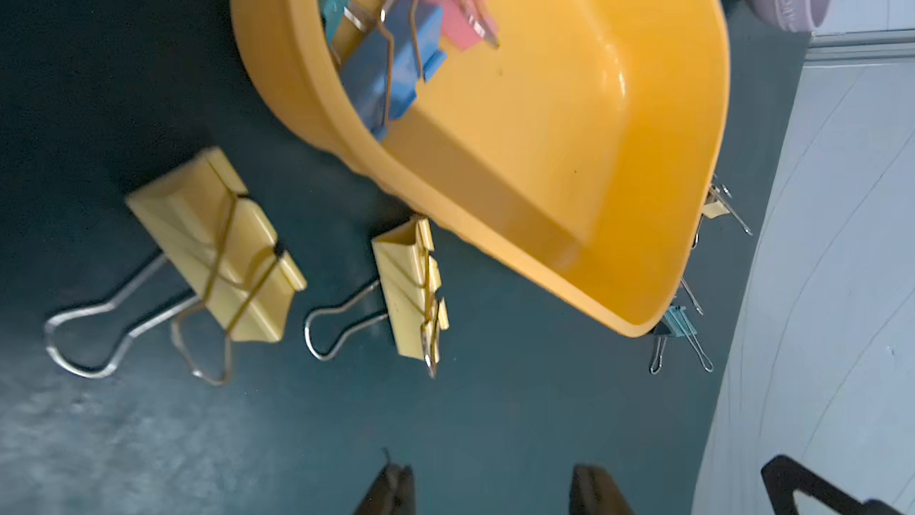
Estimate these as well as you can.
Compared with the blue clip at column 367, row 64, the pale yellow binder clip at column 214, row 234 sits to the left in the photo.
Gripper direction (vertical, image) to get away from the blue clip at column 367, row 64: down.
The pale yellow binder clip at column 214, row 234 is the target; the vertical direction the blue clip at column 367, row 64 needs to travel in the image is down.
